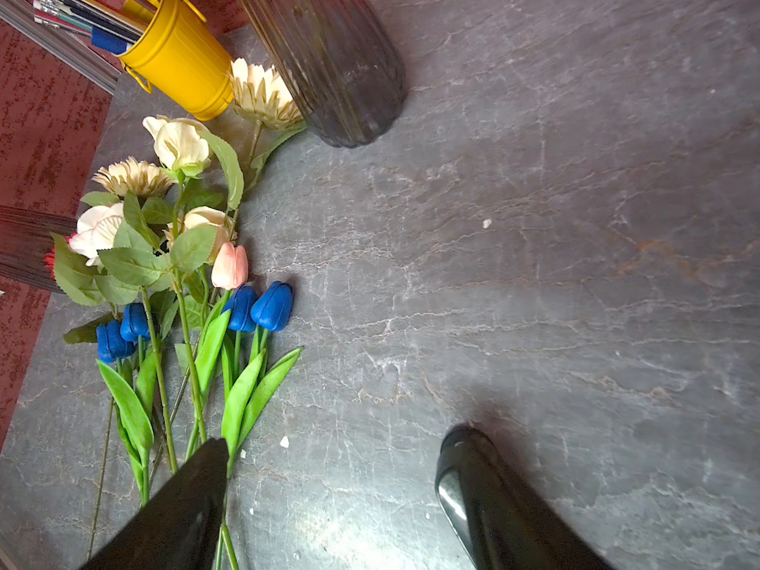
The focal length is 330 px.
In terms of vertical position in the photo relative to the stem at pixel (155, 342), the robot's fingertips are further down.
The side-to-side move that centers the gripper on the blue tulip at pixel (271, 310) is 62 mm to the left.
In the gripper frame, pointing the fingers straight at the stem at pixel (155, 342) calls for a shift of 206 mm to the left and 139 mm down.
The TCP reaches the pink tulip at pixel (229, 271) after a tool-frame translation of 112 mm to the left, 59 mm down and 232 mm forward.
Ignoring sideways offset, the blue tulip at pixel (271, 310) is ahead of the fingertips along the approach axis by 188 mm.
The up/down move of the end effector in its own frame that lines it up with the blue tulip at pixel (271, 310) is 73 mm down.
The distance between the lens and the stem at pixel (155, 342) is 363 mm.
